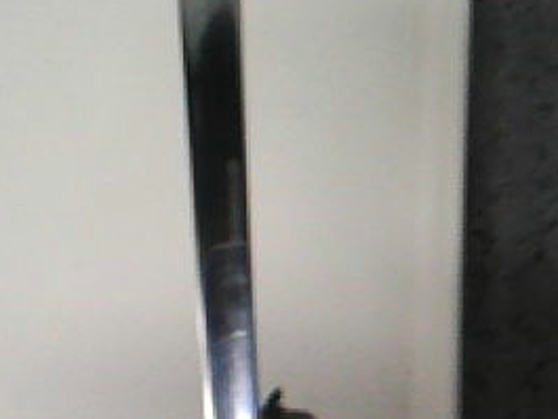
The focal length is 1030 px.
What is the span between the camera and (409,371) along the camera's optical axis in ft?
0.725

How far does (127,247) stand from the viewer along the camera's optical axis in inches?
9.14

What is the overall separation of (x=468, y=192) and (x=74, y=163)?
8.9 cm

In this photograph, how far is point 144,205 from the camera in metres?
0.233

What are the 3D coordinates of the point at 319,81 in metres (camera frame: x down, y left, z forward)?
(-0.029, -0.009, 0.234)

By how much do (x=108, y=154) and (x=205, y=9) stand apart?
0.145m

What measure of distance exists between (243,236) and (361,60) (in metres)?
0.128

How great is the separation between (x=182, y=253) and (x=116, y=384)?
0.032 meters

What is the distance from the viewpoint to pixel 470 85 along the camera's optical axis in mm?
232

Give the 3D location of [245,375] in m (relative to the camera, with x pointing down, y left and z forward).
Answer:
(0.018, 0.004, 0.115)

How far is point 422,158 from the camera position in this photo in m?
0.226

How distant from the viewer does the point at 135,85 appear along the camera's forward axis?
23.7 cm

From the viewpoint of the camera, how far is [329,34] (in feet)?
0.771

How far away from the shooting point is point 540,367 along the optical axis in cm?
22.1

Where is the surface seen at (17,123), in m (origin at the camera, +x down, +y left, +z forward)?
(-0.020, 0.061, 0.239)

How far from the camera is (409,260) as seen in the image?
0.739 ft
